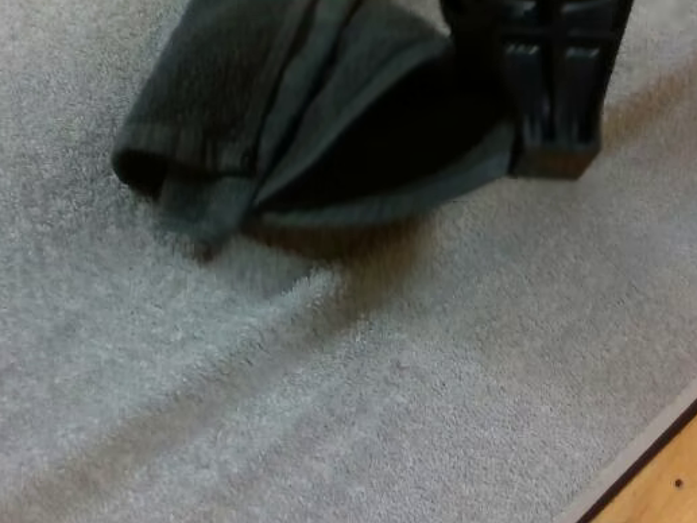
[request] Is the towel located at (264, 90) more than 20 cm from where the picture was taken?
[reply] yes
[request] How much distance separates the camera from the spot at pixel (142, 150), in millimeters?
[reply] About 355 mm from the camera.
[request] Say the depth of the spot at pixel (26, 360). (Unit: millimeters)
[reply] I'd estimate 329 mm.
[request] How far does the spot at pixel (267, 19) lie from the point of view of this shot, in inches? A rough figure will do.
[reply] 13 in from the camera.
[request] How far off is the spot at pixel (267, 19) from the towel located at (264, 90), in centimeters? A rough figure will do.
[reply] Best guess: 3 cm.
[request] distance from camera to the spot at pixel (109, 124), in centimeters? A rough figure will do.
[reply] The depth is 38 cm.
